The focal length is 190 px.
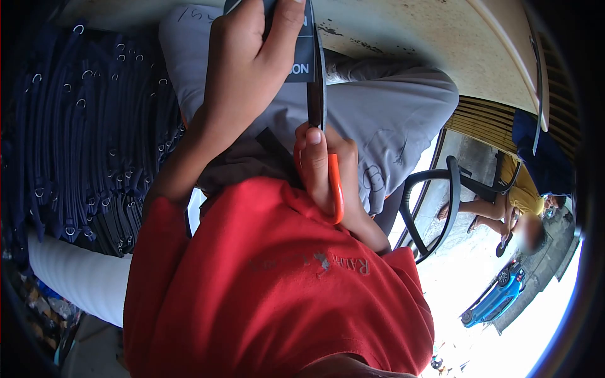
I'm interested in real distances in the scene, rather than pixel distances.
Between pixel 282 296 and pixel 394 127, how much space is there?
31.9cm

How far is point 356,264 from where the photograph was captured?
228mm

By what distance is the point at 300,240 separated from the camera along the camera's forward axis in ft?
0.78

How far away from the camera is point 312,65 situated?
12.6cm

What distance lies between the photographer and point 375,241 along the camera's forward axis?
0.29 metres

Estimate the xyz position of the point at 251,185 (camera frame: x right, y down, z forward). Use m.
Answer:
(-0.046, -0.006, 0.223)

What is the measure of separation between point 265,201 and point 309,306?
0.14 metres

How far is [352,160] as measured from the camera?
19.1cm

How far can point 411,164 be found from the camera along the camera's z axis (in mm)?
319

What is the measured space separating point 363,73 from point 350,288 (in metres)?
0.59

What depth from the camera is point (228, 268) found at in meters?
0.16

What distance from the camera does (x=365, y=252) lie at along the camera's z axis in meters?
0.25

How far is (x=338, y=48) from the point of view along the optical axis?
50.6 centimetres

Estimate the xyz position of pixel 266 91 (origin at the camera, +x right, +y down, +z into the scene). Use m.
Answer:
(-0.017, -0.069, 0.121)

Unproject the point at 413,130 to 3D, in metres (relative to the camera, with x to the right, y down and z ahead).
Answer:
(0.227, -0.113, 0.296)
